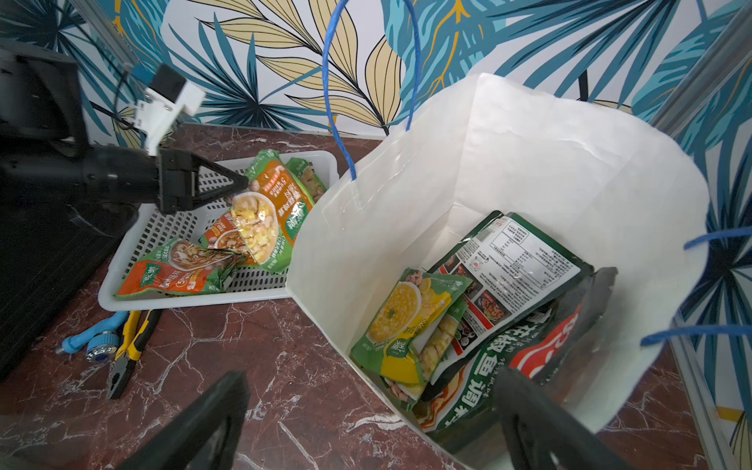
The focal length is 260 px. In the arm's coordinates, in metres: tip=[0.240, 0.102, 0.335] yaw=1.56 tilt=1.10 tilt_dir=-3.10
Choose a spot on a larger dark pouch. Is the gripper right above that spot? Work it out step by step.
Larger dark pouch: pixel (508, 276)
Going straight down, the gripper lands at: (393, 425)
Error right in the picture ≈ 0.147 m
Error up in the picture ≈ 0.134 m
Picture right, in the arm's axes = (cos(yaw), sin(yaw)) = (cos(1.56), sin(1.56)) = (0.011, 1.000)
Picture up, in the arm's axes = (-sin(yaw), cos(yaw)) = (-1.000, 0.011)
Move = error right * picture right + error up * picture up = 0.147 * (0.011, 1.000) + 0.134 * (-1.000, 0.011) = (-0.132, 0.148) m
Goal = tip + move = (0.240, 0.102) + (-0.132, 0.148) = (0.108, 0.250) m
Distance to move = sqrt((-0.132)^2 + 0.148^2) = 0.198 m
Lined up (within 0.02 m)? 0.198 >= 0.02, so no
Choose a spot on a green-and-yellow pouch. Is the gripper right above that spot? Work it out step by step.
Green-and-yellow pouch: pixel (406, 321)
Going straight down, the gripper lands at: (393, 425)
Error right in the picture ≈ 0.024 m
Error up in the picture ≈ 0.106 m
Picture right, in the arm's axes = (cos(yaw), sin(yaw)) = (cos(1.56), sin(1.56)) = (0.011, 1.000)
Picture up, in the arm's axes = (-sin(yaw), cos(yaw)) = (-1.000, 0.011)
Move = error right * picture right + error up * picture up = 0.024 * (0.011, 1.000) + 0.106 * (-1.000, 0.011) = (-0.106, 0.025) m
Goal = tip + move = (0.240, 0.102) + (-0.106, 0.025) = (0.134, 0.127) m
Distance to move = sqrt((-0.106)^2 + 0.025^2) = 0.109 m
Lined up (within 0.02 m)? 0.109 >= 0.02, so no
